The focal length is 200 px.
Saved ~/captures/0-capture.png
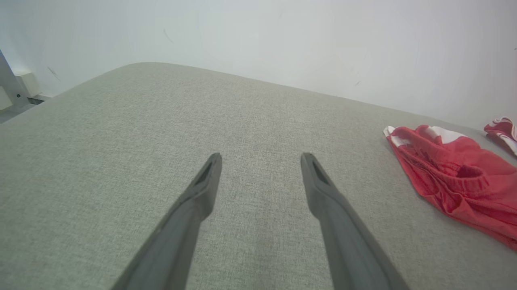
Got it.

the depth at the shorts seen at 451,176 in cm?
20.1cm
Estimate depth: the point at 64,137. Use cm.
21.7cm
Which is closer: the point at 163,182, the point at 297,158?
the point at 163,182
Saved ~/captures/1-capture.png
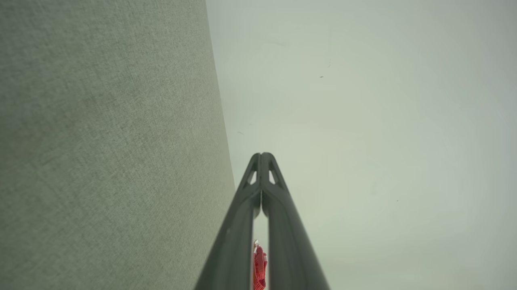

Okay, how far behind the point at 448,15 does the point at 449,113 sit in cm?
7.7cm
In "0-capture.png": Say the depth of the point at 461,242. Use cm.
19.3cm
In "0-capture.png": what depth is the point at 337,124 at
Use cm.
32.1cm
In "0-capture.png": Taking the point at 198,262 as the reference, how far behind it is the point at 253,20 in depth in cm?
39.7cm
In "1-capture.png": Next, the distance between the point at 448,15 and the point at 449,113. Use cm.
20.8cm
